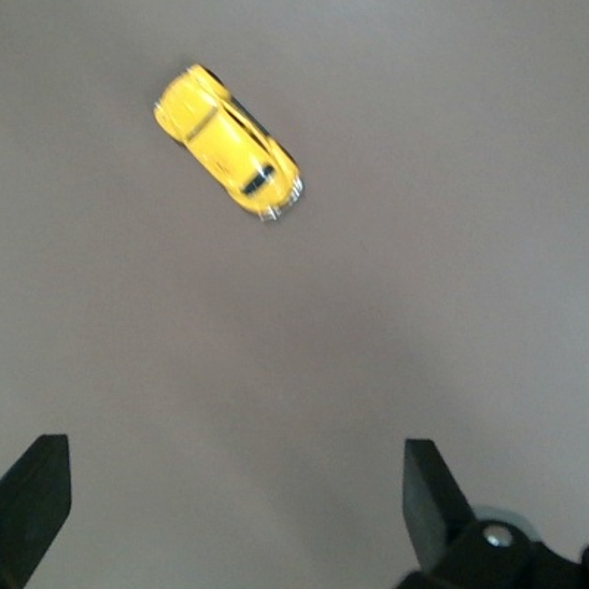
Please say whether the yellow beetle car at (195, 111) lies to the right of the robot's hand. Return a boolean.
=> false
How far is the yellow beetle car beyond where the jaws currently end, along the gripper axis in m? Leave out the unit.
=> 0.205
